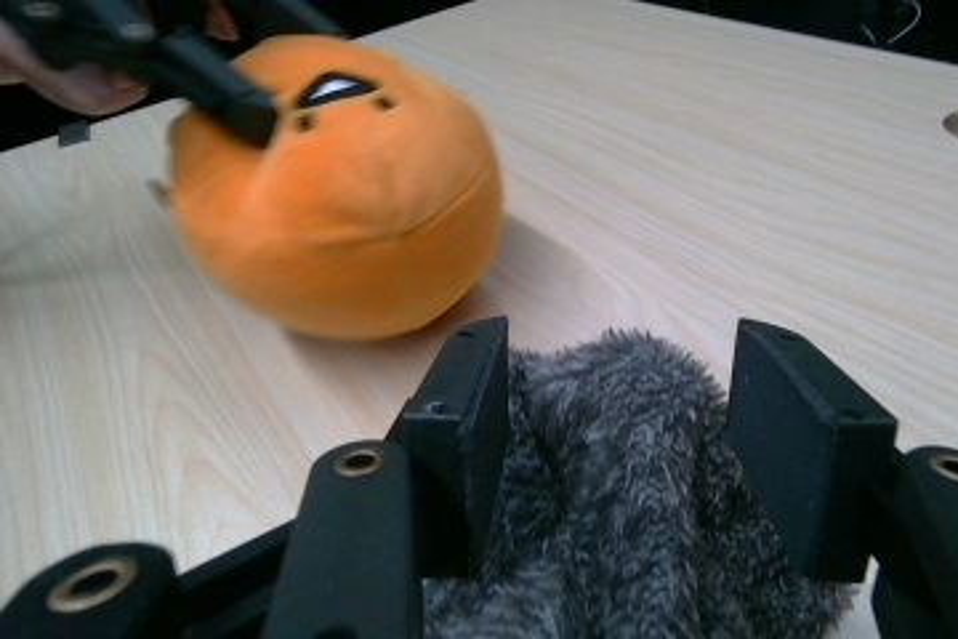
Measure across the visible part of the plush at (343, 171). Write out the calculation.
True size ~ 10.6 cm
Edge pixels: (261, 309), (406, 67)
Apparent size = sqrt((406 - 261)**2 + (309 - 67)**2) = 282 px
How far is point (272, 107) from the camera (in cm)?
18.6
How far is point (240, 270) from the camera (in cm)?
20.1
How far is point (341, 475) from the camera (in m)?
0.065
